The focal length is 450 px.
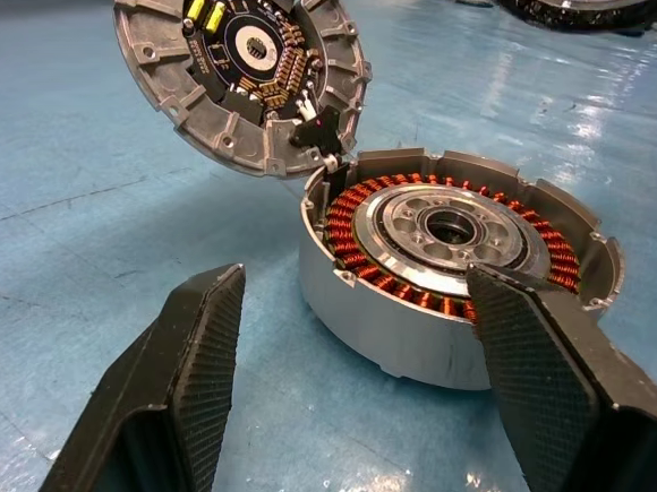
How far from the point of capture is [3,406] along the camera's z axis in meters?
0.10

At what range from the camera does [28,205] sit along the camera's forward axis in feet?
0.55

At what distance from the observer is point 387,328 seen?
0.11 metres

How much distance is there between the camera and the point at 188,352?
0.226ft

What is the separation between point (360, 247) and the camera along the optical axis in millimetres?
130

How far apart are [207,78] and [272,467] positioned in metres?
0.11

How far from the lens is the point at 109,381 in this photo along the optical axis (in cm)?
6.4

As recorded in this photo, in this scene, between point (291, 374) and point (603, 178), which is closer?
point (291, 374)

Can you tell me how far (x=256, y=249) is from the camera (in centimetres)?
16.3

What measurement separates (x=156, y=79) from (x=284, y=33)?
0.06 meters

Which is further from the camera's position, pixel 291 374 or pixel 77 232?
pixel 77 232

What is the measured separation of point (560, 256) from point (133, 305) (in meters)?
0.13

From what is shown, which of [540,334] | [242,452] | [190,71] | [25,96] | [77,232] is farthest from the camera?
[25,96]

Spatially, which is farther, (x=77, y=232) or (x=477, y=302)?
(x=77, y=232)

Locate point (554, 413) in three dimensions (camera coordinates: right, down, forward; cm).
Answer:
(3.5, 2.6, 6.9)

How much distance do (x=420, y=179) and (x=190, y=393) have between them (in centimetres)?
12.9

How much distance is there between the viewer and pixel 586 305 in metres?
0.12

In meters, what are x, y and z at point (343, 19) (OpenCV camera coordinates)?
(0.006, -0.086, 0.167)

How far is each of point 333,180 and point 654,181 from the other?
0.697 feet

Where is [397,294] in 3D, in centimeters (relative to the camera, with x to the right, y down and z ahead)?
(1.8, 1.3, 11.6)

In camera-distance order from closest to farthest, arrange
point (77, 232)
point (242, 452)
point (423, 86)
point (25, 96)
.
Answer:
point (242, 452), point (77, 232), point (25, 96), point (423, 86)

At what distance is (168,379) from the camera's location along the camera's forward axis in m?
0.06
